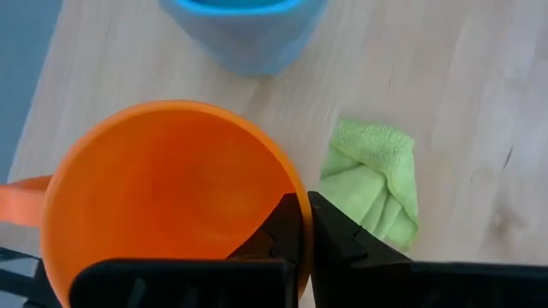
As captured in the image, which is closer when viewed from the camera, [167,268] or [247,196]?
[167,268]

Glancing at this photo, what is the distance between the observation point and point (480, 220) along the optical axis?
333 mm

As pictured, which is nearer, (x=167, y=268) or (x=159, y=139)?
(x=167, y=268)

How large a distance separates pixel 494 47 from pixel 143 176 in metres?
0.411

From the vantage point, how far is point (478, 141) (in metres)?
0.333

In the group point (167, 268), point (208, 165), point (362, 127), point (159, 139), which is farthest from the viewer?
point (362, 127)

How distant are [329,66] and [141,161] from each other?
0.263 metres

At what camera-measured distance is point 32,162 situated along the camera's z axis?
0.320 m

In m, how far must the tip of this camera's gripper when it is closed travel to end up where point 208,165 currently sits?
0.056

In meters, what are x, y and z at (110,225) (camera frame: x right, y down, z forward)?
(-0.071, 0.030, 0.118)

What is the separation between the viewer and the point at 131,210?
127 mm

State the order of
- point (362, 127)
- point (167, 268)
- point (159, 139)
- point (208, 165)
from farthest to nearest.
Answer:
1. point (362, 127)
2. point (208, 165)
3. point (159, 139)
4. point (167, 268)

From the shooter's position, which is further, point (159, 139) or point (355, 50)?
point (355, 50)

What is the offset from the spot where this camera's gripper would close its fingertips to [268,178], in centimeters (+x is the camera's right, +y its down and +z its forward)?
(-1.4, -0.8, 3.0)

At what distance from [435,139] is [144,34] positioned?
1.207ft

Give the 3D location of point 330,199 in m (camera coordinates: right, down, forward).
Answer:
(0.059, 0.047, 0.306)

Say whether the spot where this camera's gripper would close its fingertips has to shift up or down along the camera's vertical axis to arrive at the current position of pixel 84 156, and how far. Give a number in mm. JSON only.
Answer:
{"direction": "up", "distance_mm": 19}

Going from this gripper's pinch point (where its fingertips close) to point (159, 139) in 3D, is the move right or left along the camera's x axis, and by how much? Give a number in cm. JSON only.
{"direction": "left", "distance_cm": 6.0}

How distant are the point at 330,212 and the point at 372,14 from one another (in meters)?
0.323

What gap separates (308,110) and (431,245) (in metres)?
0.219

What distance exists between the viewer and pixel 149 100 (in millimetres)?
323

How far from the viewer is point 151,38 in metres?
0.323

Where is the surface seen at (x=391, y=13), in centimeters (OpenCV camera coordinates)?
(13.8, -17.3, 33.0)

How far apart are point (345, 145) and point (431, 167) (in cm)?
11.6

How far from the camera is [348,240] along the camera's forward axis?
67 mm

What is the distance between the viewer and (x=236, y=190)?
5.72 inches

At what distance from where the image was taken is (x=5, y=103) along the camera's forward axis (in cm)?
32.2
